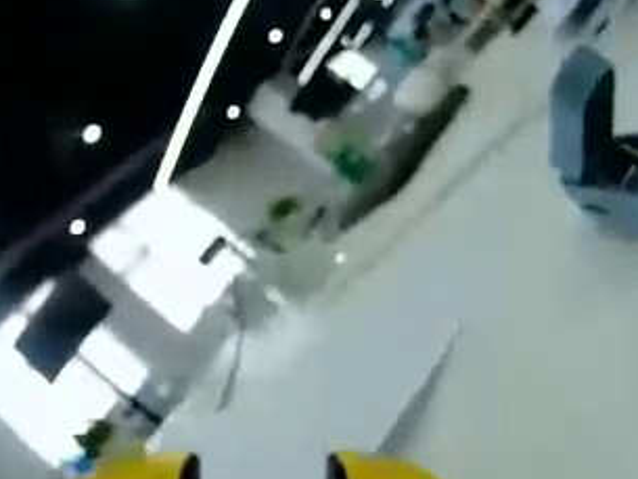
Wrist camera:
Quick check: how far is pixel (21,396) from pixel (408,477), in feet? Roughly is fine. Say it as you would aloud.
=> Fifteen feet
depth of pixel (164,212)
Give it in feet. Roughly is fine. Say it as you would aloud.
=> Seventeen feet
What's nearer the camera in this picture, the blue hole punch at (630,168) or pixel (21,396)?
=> The blue hole punch at (630,168)
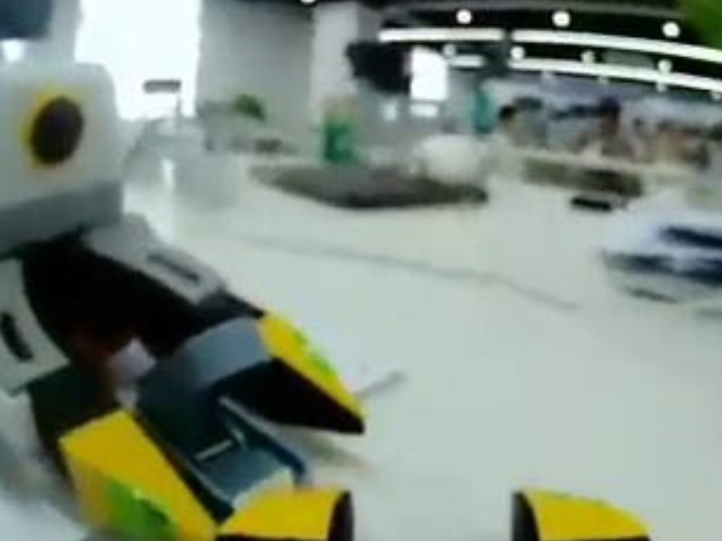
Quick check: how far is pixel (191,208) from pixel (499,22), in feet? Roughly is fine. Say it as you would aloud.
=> Eighteen feet
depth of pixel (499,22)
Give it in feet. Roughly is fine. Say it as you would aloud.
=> Sixteen feet
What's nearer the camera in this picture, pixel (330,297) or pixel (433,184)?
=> Pixel (330,297)
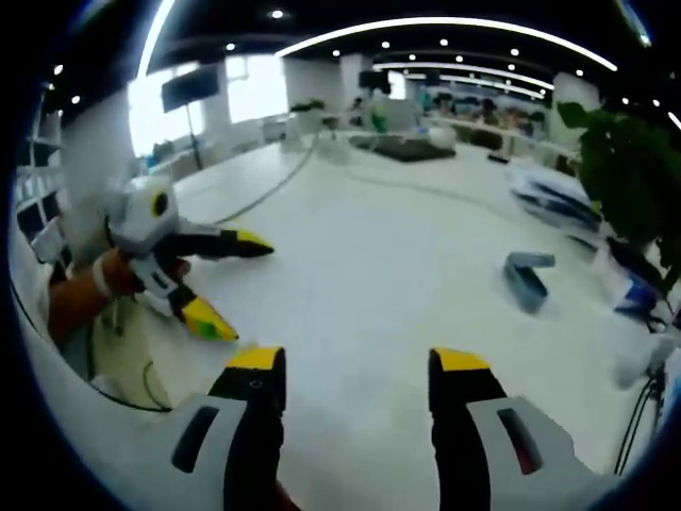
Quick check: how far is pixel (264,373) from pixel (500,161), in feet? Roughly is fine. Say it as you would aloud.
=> Three feet
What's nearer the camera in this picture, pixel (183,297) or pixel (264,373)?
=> Pixel (264,373)
